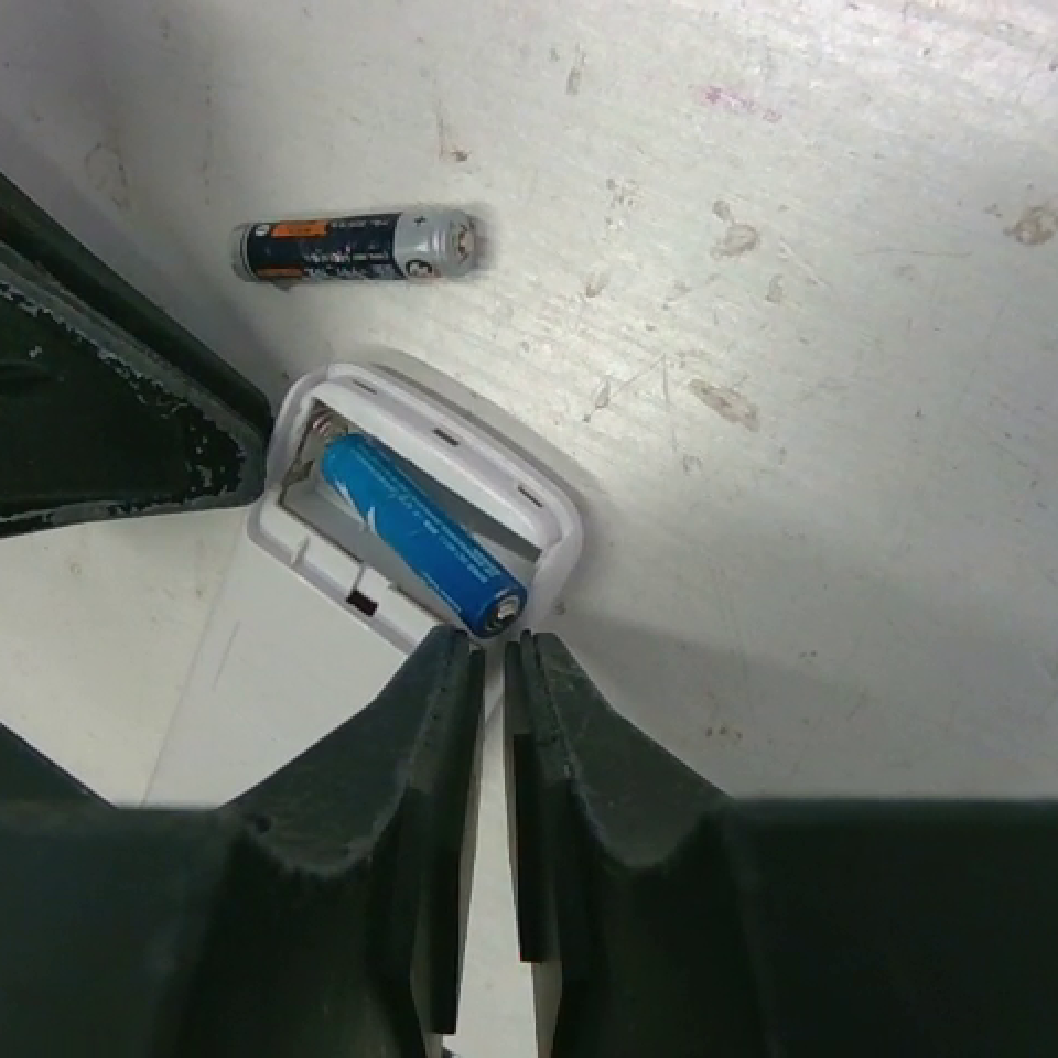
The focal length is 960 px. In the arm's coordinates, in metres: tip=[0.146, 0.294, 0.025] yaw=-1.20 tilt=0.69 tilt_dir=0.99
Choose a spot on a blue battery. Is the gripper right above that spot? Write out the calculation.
Blue battery: at (450, 560)
Going straight down, the gripper lands at: (491, 644)
Offset right in the picture: about -0.006 m
Offset up in the picture: about 0.014 m
Picture right, in the arm's axes = (cos(yaw), sin(yaw)) = (cos(-1.20), sin(-1.20)) = (0.362, -0.932)
Picture up, in the arm's axes = (-sin(yaw), cos(yaw)) = (0.932, 0.362)
Move = offset right * picture right + offset up * picture up = -0.006 * (0.362, -0.932) + 0.014 * (0.932, 0.362) = (0.011, 0.011) m
Target = tip + move = (0.146, 0.294) + (0.011, 0.011) = (0.157, 0.305) m
Length of the move = sqrt(0.011^2 + 0.011^2) = 0.016 m
Lined up (within 0.02 m)? 0.016 < 0.02, so yes
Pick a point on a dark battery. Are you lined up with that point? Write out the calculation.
Dark battery: at (417, 243)
Going straight down, the gripper lands at: (491, 644)
Offset right in the picture: about -0.016 m
Offset up in the picture: about 0.060 m
Picture right, in the arm's axes = (cos(yaw), sin(yaw)) = (cos(-1.20), sin(-1.20)) = (0.362, -0.932)
Picture up, in the arm's axes = (-sin(yaw), cos(yaw)) = (0.932, 0.362)
Move = offset right * picture right + offset up * picture up = -0.016 * (0.362, -0.932) + 0.060 * (0.932, 0.362) = (0.050, 0.037) m
Target = tip + move = (0.146, 0.294) + (0.050, 0.037) = (0.196, 0.331) m
Length of the move = sqrt(0.050^2 + 0.037^2) = 0.062 m
Lined up (within 0.02 m)? 0.062 >= 0.02, so no
